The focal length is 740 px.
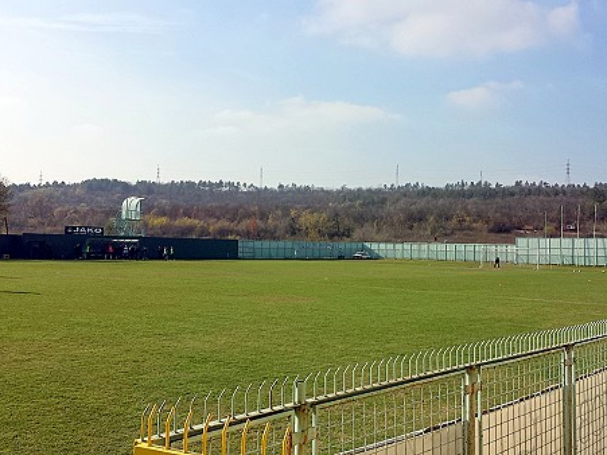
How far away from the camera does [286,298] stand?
27.3 m

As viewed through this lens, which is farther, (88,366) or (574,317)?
(574,317)

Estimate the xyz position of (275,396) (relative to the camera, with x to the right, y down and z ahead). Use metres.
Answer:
(-0.38, 2.28, 9.96)

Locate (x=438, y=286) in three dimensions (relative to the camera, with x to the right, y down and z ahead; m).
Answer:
(6.86, 2.99, 37.19)

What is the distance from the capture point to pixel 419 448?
15.6 ft

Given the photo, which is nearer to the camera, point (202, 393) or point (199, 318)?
point (202, 393)

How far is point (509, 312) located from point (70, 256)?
2134 inches

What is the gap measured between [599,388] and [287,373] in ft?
19.3

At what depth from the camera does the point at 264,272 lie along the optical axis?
48826mm

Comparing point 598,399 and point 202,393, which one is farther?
point 202,393

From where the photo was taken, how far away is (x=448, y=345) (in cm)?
1515

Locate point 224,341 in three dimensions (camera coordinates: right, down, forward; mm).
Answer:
(-1662, 2389, 15553)

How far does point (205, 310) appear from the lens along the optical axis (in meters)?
22.3

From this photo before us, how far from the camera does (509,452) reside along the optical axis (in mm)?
5639

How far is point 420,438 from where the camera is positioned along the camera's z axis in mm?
4787

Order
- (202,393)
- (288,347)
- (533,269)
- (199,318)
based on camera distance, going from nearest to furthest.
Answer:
(202,393)
(288,347)
(199,318)
(533,269)

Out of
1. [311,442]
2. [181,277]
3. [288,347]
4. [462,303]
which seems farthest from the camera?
[181,277]

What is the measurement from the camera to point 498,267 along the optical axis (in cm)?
7067

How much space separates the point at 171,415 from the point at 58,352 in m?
11.1

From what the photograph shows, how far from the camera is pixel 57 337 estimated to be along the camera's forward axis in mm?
15744

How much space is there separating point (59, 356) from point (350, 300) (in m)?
14.6

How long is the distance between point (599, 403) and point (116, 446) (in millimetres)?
4773

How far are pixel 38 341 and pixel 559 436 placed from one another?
11.7m
